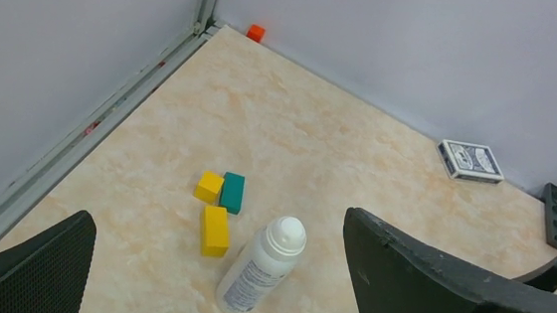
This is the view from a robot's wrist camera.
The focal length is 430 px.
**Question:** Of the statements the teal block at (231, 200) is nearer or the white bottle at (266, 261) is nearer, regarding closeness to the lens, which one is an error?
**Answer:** the teal block is nearer

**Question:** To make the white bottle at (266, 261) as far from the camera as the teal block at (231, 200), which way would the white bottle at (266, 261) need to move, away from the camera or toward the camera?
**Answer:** away from the camera

